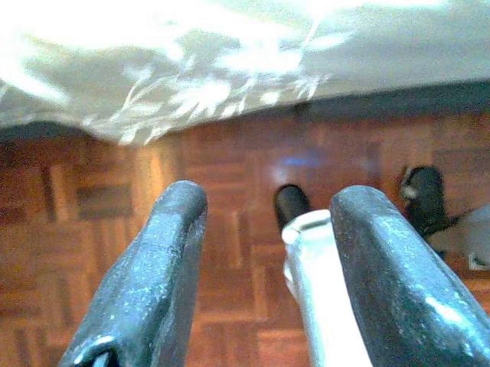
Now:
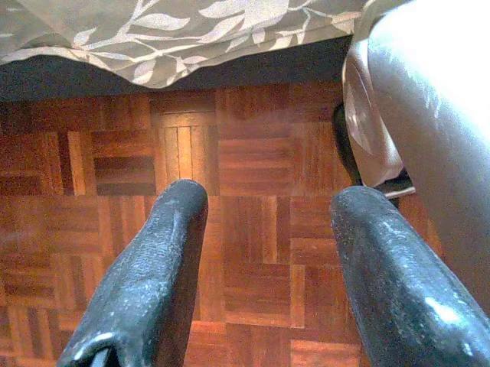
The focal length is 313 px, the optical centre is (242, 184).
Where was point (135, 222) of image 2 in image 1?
[116, 242]
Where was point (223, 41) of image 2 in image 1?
[186, 115]
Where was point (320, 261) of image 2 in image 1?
[276, 262]
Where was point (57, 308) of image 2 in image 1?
[44, 327]
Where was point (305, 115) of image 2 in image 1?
[255, 144]
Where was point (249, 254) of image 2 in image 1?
[218, 261]
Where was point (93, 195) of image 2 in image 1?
[75, 220]
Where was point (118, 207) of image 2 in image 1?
[99, 230]
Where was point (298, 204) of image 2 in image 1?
[255, 217]
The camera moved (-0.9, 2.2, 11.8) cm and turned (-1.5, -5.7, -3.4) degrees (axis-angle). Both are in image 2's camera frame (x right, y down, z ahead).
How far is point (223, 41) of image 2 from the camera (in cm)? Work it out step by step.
Same point in image 1: (186, 115)
Lens distortion: small
With the camera's turn undone = (186, 115) rotated by (1.5, 5.7, 3.4) degrees = (222, 105)
Parallax in y = 105 - 41 = 64 px
Pixels from centre = 105 - 184 = -79 px
Depth = (focal length * move down - pixels from centre * move ahead) / parallax = (313 * 2.2 - (-79) * 11.8) / 64 = (688.6 - (-932.2)) / 64 = 1620.8 / 64 = 25.3 cm
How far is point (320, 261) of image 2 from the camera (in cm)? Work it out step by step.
Same point in image 1: (276, 262)
Lens distortion: small
With the camera's turn undone = (276, 262) rotated by (1.5, 5.7, 3.4) degrees = (303, 257)
Parallax in x = 303 - 320 = -17 px
Pixels from centre = 303 - 242 = 61 px
Depth = (focal length * move right - pixels from centre * move ahead) / parallax = (313 * (-0.9) - 61 * 11.8) / (-17) = (-281.7 - 719.8) / (-17) = -1001.5 / (-17) = 58.9 cm
